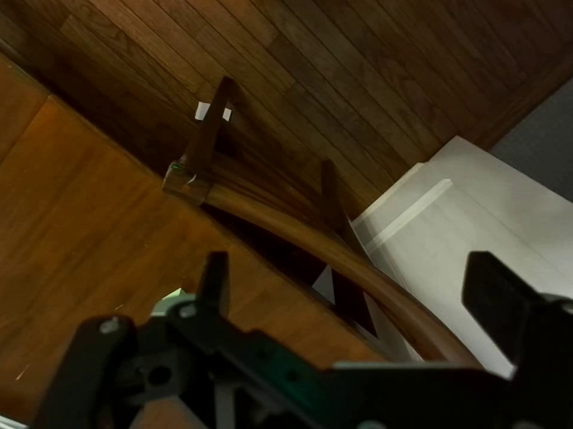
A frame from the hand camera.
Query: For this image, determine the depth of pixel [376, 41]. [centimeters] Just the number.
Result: 136.0
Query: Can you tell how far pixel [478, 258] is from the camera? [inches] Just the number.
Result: 6.1
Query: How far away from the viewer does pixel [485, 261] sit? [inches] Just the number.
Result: 5.9
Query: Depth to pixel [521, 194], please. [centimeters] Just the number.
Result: 110.4
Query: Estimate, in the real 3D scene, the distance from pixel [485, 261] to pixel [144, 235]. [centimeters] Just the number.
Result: 47.5
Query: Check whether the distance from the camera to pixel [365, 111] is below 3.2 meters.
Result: Yes
